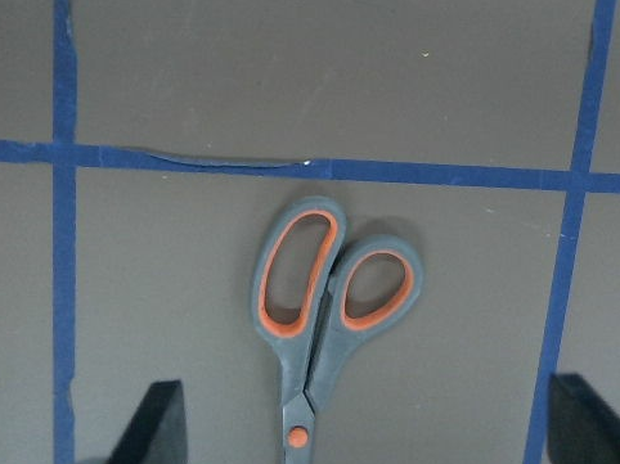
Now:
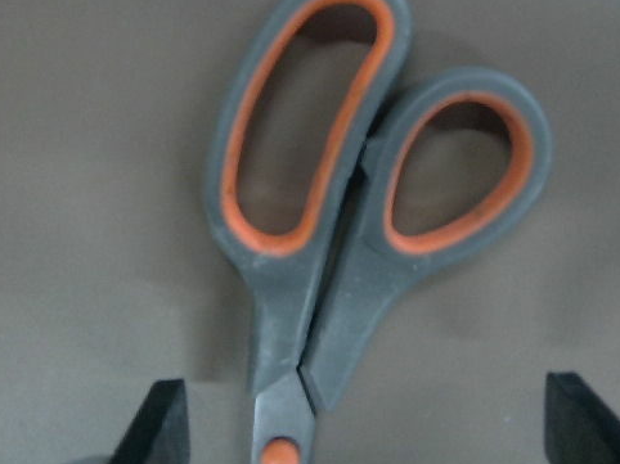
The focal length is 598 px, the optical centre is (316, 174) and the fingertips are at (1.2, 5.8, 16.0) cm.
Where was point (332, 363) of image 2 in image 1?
[320, 387]
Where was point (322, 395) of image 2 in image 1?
[317, 403]
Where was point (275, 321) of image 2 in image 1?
[289, 369]
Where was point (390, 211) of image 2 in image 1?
[343, 311]
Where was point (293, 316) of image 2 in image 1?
[299, 366]
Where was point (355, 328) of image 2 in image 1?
[331, 369]
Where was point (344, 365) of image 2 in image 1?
[326, 388]
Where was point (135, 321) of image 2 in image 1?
[217, 373]
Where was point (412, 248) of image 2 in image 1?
[356, 327]
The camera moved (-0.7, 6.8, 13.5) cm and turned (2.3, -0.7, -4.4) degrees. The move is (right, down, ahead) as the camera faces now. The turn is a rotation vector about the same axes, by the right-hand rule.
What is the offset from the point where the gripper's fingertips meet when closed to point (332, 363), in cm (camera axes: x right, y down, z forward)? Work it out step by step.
Match in image 1: (320, 387)
Lens distortion: too large to triangulate
Depth ≈ 14.9 cm
Right of the camera = (x − centre x) × depth ÷ focal length = (332 − 316) × 14.9 ÷ 598 = 0.4 cm
Down from the camera = (y − centre y) × depth ÷ focal length = (363 − 174) × 14.9 ÷ 598 = 4.7 cm
From the fingertips = (right, down, depth) − fingertips = (0.4, 4.7, 14.9) − (1.2, 5.8, 16.0) = (-0.8, -1.1, -1.1) cm
Between the fingers? maybe
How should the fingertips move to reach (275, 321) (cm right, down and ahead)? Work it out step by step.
Match in image 1: (289, 369)
Lens distortion: small
Corrected for the turn = (289, 369) rotated by (-2.3, 0.7, 4.4) degrees = (280, 393)
Shift in y = 393 − 321 = 72 px
Pixels from centre = 393 − 174 = 219 px
Depth = (focal length × move down − pixels from centre × move ahead) ÷ shift = (598 × 6.8 − 219 × 13.5) ÷ 72 = (4066.4 − 2956.5) ÷ 72 = 1109.9 ÷ 72 = 15.4 cm
Right of the camera = (x − centre x) × depth ÷ focal length = (275 − 316) × 15.4 ÷ 598 = -1.1 cm
Down from the camera = (y − centre y) × depth ÷ focal length = (321 − 174) × 15.4 ÷ 598 = 3.8 cm
From the fingertips = (right, down, depth) − fingertips = (-1.1, 3.8, 15.4) − (1.2, 5.8, 16.0) = (-2.3, -2.0, -0.6) cm
Between the fingers? no
